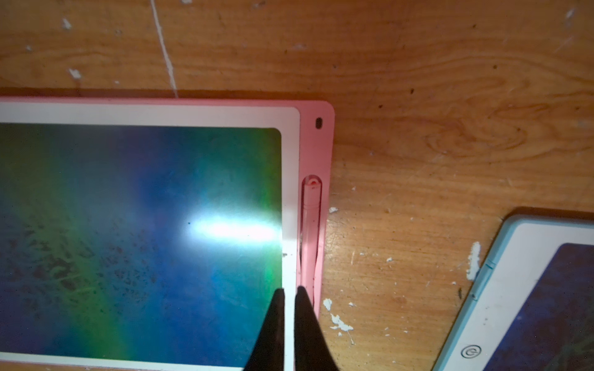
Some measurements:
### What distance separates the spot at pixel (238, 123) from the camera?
About 101 mm

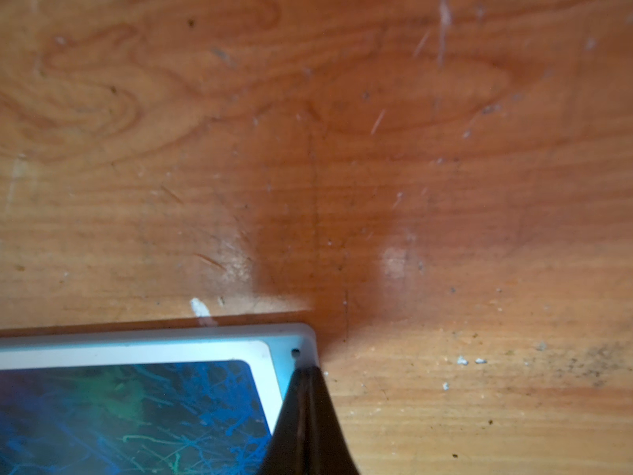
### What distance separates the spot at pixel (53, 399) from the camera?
About 110 mm

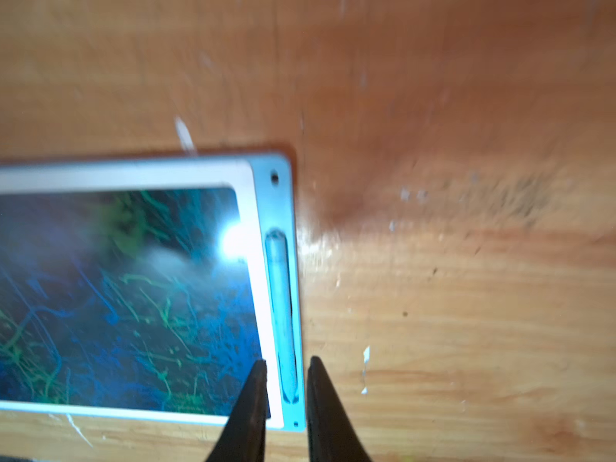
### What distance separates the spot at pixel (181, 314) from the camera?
About 145 mm

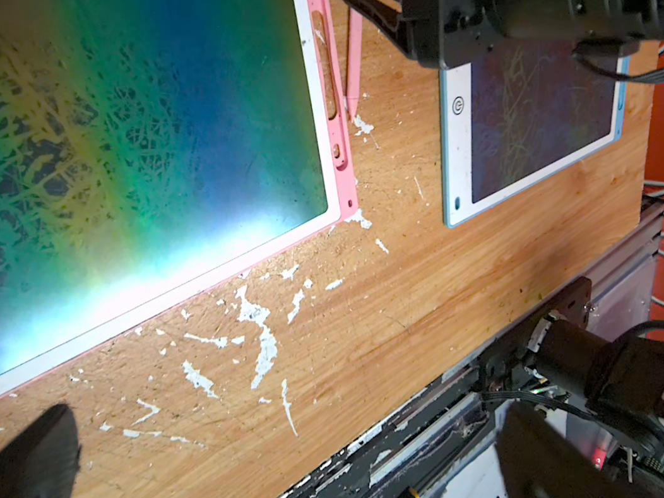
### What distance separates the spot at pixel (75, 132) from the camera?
About 176 mm

